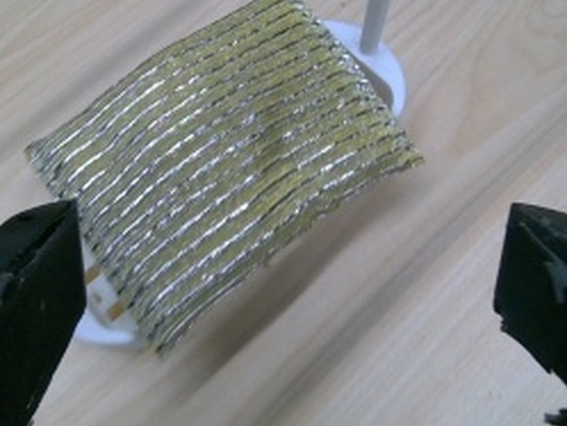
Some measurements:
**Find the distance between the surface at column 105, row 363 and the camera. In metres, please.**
Its depth is about 0.190 m.

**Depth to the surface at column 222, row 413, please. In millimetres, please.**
About 186 mm.

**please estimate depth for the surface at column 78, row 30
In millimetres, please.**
That's 237 mm.

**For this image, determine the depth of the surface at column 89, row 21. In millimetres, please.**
Around 238 mm.

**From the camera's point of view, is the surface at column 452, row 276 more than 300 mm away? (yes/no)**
no

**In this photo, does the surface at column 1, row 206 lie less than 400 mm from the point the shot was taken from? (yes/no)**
yes

